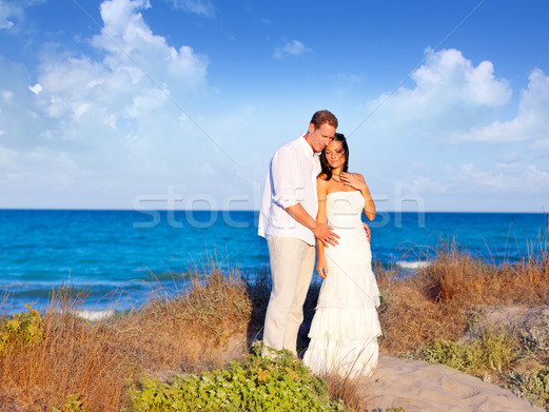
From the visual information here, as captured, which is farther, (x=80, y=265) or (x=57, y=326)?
(x=80, y=265)

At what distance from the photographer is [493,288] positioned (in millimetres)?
6730

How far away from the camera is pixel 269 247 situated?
4.25 m

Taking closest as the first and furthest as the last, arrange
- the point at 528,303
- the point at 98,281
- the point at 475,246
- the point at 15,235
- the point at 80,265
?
the point at 528,303
the point at 98,281
the point at 80,265
the point at 475,246
the point at 15,235

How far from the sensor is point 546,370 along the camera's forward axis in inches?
178

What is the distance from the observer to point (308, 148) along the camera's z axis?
166 inches

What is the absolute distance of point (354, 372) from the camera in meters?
4.42

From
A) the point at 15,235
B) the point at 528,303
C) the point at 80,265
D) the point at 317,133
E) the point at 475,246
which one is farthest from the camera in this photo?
the point at 15,235

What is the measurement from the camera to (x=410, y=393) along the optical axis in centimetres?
416

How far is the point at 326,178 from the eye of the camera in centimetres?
453

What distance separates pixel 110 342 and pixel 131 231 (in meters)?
35.0

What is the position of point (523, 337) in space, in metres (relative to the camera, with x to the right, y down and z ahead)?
(2.80, 1.48, 5.08)

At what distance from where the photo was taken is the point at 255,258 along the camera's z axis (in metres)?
21.2

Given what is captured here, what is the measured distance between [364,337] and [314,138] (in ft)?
6.64

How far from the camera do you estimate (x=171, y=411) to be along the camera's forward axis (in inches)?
120

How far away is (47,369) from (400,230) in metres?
34.9

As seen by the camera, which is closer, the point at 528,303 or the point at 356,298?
the point at 356,298

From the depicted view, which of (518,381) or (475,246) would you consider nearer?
(518,381)

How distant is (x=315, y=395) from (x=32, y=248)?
89.2 feet

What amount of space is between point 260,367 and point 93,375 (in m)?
1.40

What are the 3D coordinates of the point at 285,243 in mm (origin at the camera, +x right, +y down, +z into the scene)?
(95, 340, 4065)

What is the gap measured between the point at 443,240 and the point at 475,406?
12.6ft

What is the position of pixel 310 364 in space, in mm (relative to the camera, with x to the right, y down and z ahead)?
(355, 1564, 4488)
